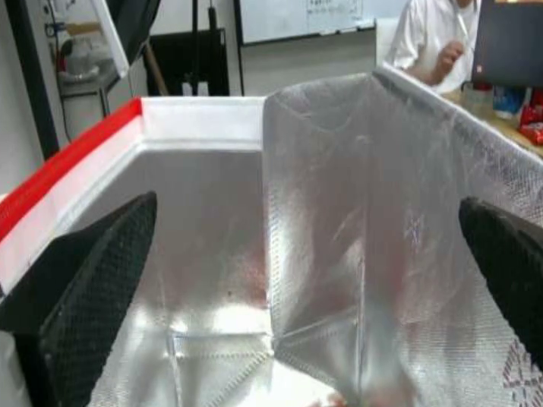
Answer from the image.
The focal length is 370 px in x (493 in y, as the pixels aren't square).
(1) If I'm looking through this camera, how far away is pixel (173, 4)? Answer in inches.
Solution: Around 92.0 in
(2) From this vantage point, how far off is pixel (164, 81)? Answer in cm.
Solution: Around 252.8 cm
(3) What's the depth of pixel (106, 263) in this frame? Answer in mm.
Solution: Around 87 mm
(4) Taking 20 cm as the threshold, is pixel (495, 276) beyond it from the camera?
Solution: No
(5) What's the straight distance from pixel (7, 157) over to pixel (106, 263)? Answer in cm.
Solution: Around 118.0 cm
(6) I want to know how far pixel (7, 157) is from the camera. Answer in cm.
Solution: Around 103.0 cm
